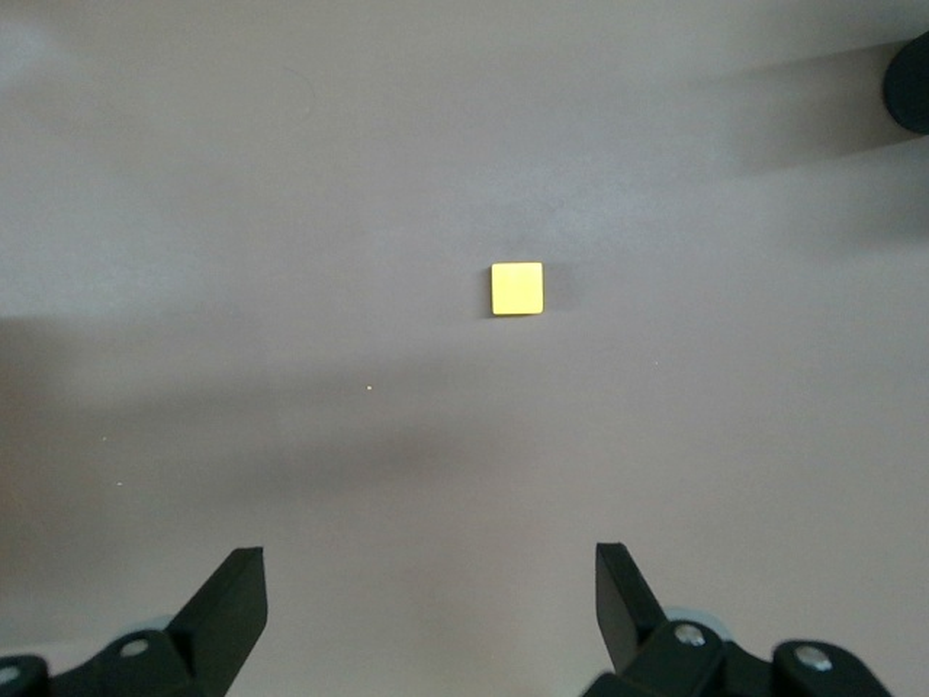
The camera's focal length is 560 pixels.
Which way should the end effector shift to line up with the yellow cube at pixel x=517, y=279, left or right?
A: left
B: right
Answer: B
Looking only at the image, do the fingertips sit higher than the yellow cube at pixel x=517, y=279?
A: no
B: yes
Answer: A
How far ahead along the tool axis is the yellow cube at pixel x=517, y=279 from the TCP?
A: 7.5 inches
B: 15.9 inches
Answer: B
